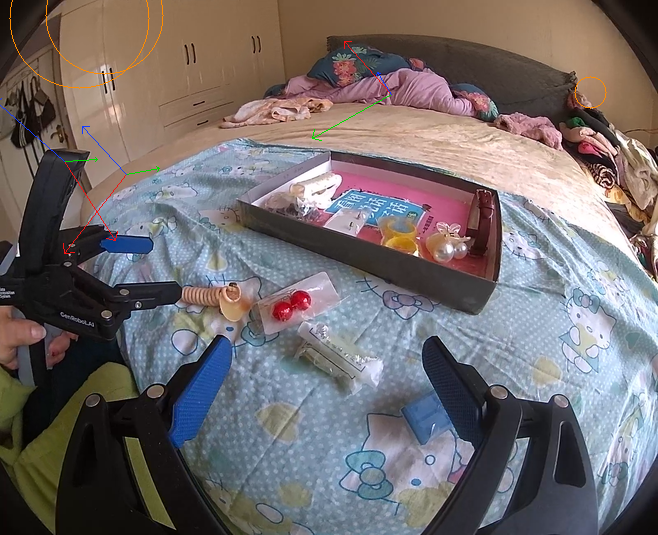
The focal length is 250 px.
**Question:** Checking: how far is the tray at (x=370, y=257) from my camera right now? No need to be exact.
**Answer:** The tray at (x=370, y=257) appears at a camera distance of 23 centimetres.

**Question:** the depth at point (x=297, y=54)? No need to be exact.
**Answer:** The picture puts point (x=297, y=54) at a depth of 203 centimetres.

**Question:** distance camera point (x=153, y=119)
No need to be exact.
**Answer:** Point (x=153, y=119) lies at roughly 146 centimetres from the camera.

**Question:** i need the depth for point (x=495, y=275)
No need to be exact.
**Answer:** The distance from the camera to point (x=495, y=275) is 18 centimetres.

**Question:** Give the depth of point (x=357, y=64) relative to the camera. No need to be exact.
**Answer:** From the viewpoint of this photo, point (x=357, y=64) is 108 centimetres away.

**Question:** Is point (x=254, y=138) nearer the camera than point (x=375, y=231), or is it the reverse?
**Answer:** Of point (x=254, y=138) and point (x=375, y=231), the one in front from the camera's view is point (x=375, y=231).

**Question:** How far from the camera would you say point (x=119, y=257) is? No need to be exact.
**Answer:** Point (x=119, y=257) has a depth from the camera of 30 centimetres.

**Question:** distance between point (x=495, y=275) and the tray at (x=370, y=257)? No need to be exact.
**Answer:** A straight line from point (x=495, y=275) to the tray at (x=370, y=257) would be 12 centimetres long.

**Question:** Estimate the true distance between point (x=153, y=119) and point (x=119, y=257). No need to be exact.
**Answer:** The actual distance between point (x=153, y=119) and point (x=119, y=257) is close to 204 centimetres.

